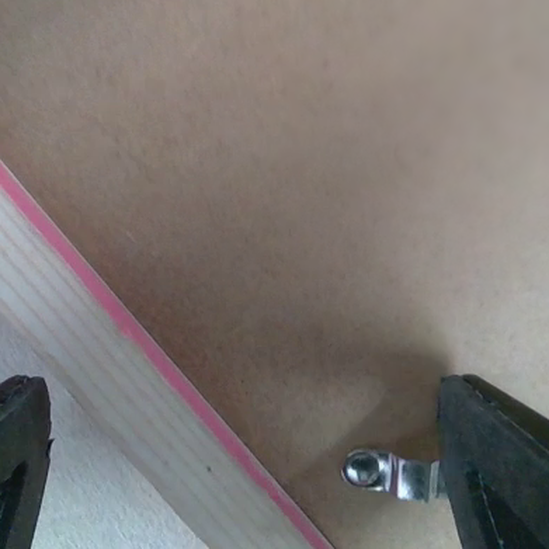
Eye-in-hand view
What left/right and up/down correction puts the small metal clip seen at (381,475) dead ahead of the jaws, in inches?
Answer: 1 in to the right and 1 in down
